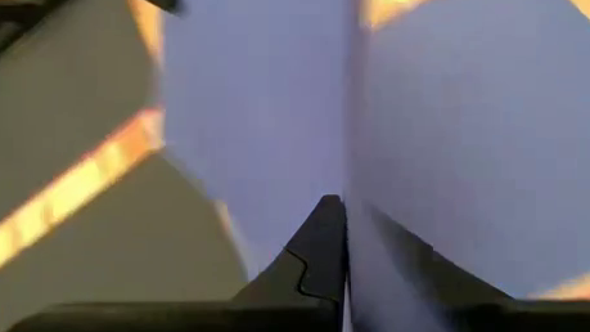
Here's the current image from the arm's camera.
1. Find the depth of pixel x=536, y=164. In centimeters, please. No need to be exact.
About 26 centimeters from the camera.
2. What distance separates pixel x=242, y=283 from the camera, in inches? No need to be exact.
Its depth is about 13 inches.
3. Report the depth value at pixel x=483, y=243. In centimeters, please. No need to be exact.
Estimated at 26 centimeters.
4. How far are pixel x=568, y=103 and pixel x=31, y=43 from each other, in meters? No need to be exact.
It comes to 0.60 meters.
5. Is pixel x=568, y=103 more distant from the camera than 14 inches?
no
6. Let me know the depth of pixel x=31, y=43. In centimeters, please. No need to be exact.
Estimated at 54 centimeters.
